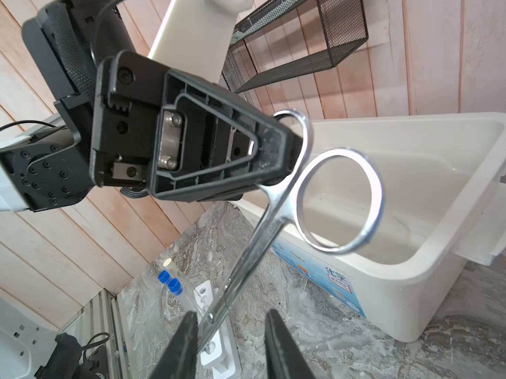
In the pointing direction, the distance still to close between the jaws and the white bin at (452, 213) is 0.10 meters.
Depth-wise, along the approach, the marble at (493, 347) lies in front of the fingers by 0.08 meters.
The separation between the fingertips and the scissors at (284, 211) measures 0.05 meters.
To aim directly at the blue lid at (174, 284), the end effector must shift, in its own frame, down.
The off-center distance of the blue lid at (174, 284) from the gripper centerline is 0.07 meters left.
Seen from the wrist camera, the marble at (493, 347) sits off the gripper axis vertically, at 0.16 meters down.
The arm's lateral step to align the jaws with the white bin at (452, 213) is 0.19 meters right.
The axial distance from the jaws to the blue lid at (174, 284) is 0.17 meters.
